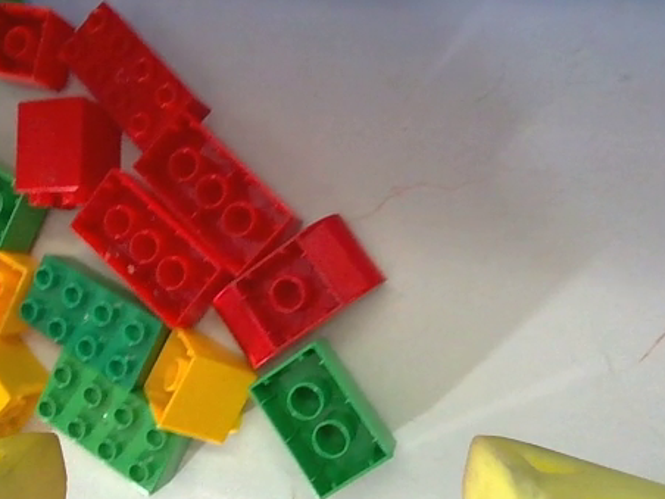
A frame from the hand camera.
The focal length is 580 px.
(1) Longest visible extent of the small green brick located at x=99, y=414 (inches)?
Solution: 2.5 inches
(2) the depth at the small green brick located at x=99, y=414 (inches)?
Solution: 9.3 inches
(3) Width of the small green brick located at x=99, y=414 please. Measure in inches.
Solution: 1.2 inches
